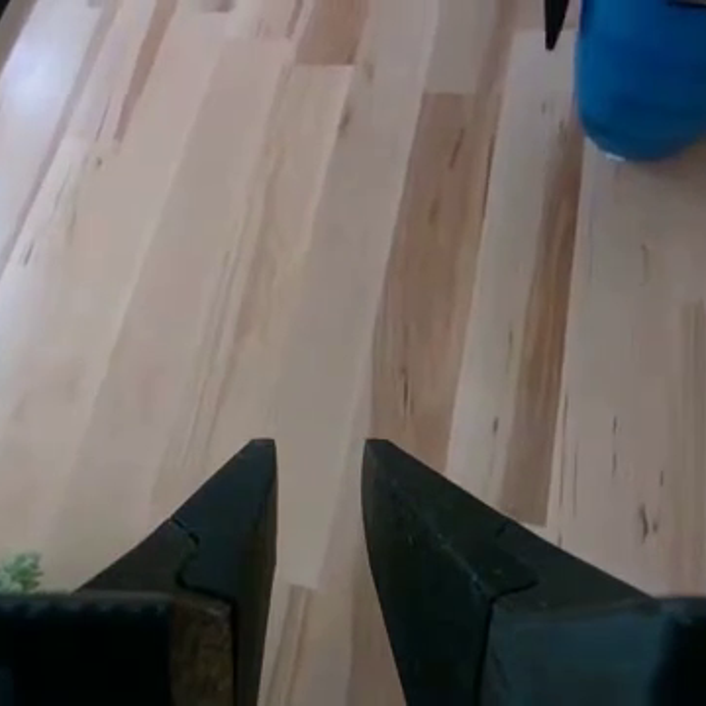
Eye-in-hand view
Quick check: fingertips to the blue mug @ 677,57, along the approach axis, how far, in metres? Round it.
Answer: Around 0.17m.
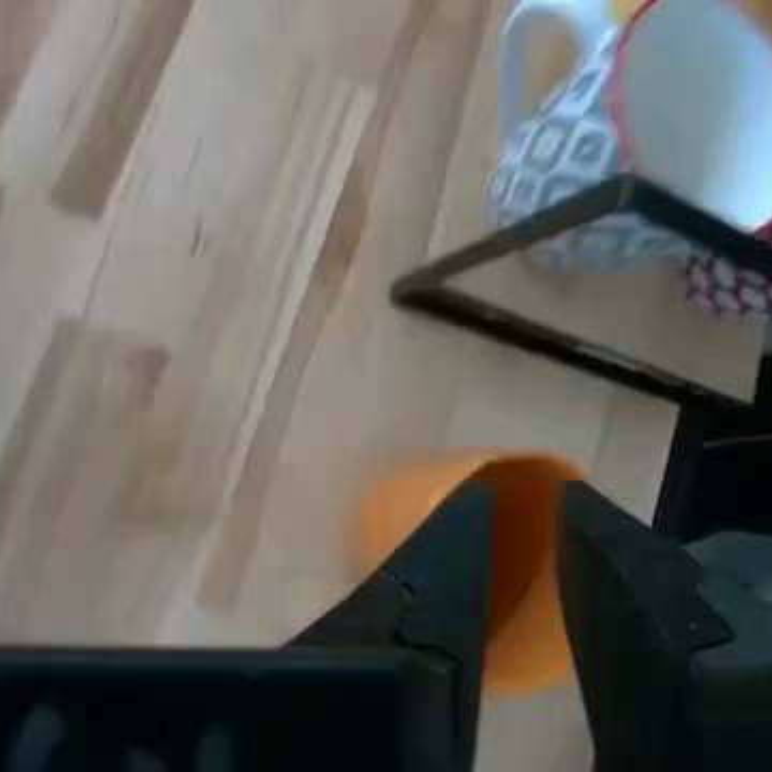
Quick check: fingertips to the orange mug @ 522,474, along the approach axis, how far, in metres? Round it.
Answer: Around 0.15m.
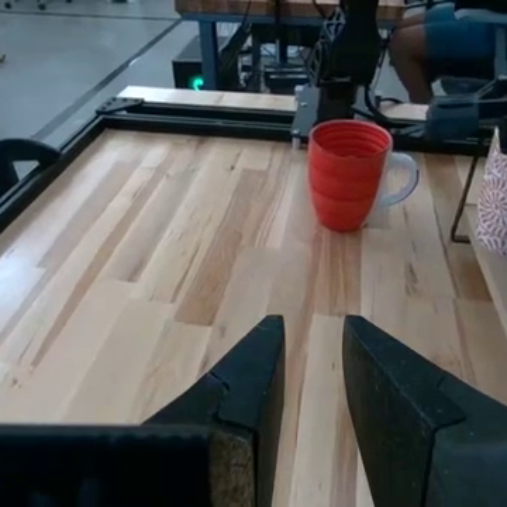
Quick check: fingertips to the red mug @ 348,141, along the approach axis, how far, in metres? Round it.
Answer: Around 0.41m.
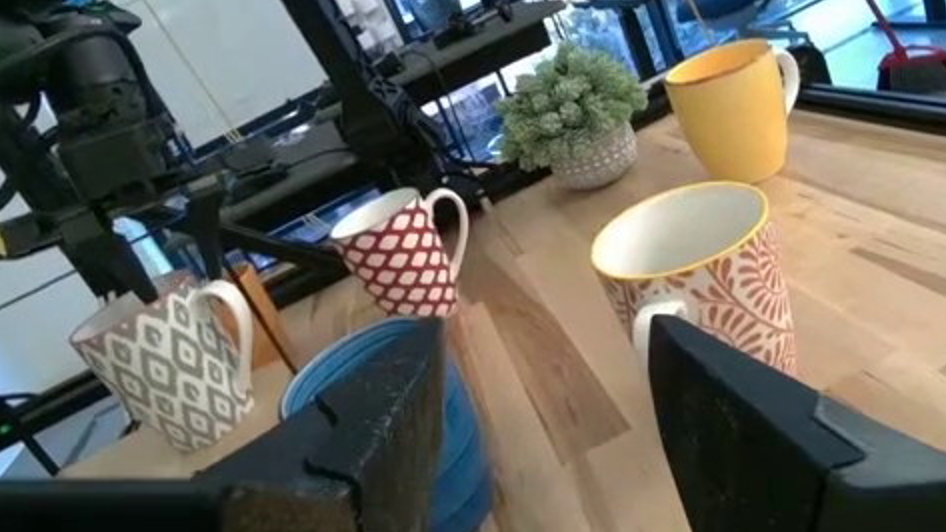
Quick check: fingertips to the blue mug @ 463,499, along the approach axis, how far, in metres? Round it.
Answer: Around 0.16m.
